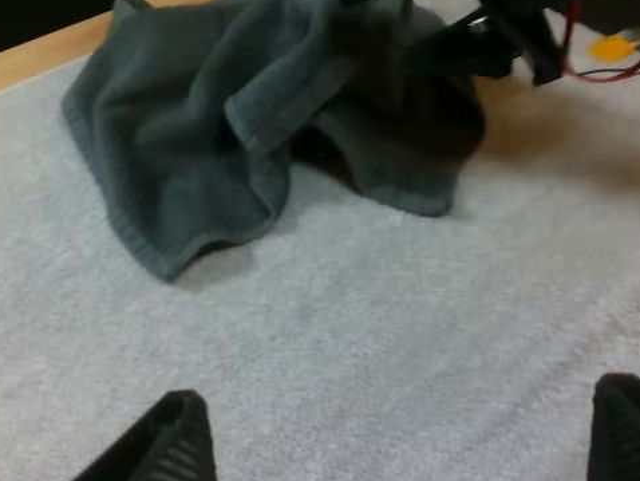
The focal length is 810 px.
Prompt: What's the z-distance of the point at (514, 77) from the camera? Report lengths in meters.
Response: 0.644 m

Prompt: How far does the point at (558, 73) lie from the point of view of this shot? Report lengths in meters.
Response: 0.483 m

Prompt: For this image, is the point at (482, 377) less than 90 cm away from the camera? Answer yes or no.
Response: yes

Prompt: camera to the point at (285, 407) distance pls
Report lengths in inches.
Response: 16.9 in

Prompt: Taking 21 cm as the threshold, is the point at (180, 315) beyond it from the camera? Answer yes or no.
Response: yes

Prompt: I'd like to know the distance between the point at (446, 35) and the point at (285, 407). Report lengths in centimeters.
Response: 24.7 cm

